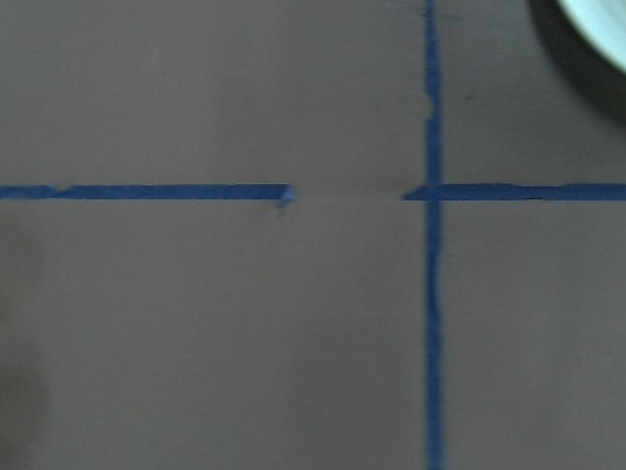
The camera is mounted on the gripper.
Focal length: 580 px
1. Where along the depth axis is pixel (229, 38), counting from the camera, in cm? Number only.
39.0
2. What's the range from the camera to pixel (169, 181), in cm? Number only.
39.9
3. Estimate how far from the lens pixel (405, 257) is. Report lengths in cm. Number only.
35.9
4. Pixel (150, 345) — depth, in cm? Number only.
40.0
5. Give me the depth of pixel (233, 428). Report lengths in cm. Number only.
38.4
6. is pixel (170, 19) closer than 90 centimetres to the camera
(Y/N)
Y
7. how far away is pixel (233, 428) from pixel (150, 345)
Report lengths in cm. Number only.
8.0
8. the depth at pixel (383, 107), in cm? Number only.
36.3
